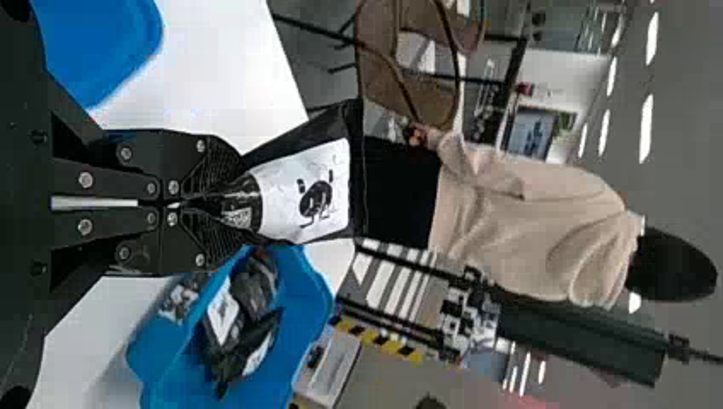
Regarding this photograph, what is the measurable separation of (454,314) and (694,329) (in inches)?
210.23

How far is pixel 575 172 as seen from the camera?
1.037 m

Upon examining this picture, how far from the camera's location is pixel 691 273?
3.303 ft

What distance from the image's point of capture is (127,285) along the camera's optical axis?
36.5 cm

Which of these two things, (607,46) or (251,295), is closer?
(251,295)

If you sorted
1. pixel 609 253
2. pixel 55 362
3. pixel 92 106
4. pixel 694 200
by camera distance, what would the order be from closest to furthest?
pixel 92 106
pixel 55 362
pixel 609 253
pixel 694 200

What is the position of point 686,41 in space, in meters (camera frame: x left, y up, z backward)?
(-4.288, 2.140, -4.841)

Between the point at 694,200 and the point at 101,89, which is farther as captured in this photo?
the point at 694,200

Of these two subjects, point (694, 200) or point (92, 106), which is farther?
point (694, 200)

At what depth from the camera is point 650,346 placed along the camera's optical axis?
171.3 cm

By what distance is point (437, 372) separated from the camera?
2416 millimetres

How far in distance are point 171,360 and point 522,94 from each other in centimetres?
220.5

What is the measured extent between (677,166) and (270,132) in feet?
17.007

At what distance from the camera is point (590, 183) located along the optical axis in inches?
39.83

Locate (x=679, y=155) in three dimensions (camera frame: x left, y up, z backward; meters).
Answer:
(-3.622, 0.540, -4.167)

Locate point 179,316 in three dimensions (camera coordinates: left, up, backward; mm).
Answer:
(189, -118, -381)

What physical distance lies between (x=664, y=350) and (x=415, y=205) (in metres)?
1.474

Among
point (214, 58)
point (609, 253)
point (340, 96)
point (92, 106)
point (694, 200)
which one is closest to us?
point (92, 106)

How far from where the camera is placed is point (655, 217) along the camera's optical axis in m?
4.282

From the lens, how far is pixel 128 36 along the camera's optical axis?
9.62 inches

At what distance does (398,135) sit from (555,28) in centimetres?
687.7

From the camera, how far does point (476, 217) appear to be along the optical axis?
1.149 metres

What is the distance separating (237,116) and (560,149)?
9092 millimetres
